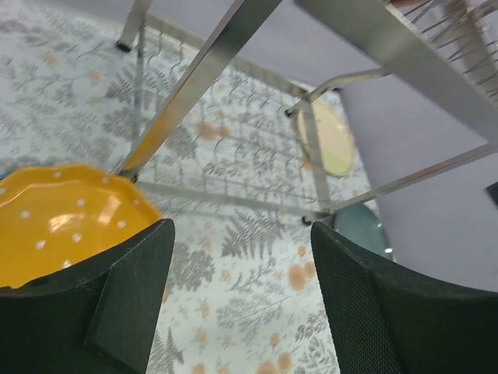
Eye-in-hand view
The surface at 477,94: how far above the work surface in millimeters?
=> Its height is 363 mm.
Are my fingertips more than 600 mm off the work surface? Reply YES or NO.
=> NO.
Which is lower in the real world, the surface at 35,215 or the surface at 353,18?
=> The surface at 35,215 is lower.
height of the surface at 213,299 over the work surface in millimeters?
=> It's 0 mm up.
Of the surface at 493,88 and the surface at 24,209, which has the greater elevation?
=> It's the surface at 493,88.
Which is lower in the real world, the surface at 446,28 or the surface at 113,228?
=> The surface at 113,228 is lower.
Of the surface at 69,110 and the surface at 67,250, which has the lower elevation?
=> The surface at 69,110 is lower.
